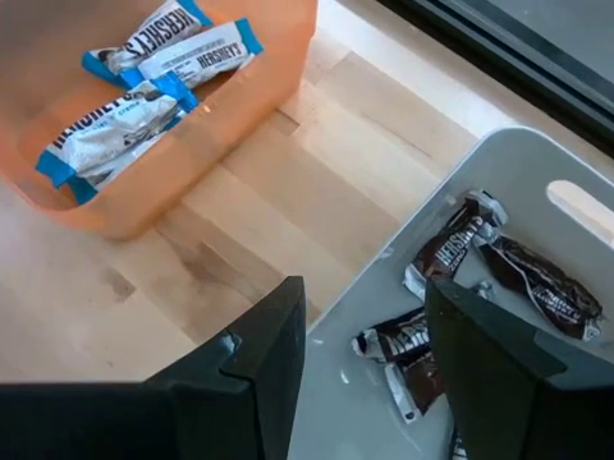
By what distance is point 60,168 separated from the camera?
0.756 ft

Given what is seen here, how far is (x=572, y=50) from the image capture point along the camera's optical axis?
1.398m

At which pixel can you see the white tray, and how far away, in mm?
(531,168), 202 mm

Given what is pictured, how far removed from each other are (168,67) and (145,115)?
0.048 meters

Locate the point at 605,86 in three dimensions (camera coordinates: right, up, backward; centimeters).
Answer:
(103.0, 49.7, -134.9)

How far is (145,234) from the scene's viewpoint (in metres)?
0.254

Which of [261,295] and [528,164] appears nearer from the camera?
[528,164]

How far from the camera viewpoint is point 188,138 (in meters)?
0.218

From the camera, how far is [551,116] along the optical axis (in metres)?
0.286

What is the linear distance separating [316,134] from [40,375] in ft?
0.686

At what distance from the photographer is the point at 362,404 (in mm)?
219

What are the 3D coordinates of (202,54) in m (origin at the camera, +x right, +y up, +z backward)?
(-0.068, 0.116, -0.278)

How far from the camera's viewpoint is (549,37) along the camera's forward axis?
1417 millimetres

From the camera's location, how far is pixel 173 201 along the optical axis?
0.255 m

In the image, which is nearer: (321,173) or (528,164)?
(528,164)

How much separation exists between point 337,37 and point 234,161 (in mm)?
127

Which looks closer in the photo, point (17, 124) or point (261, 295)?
point (261, 295)

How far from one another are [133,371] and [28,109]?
175 mm
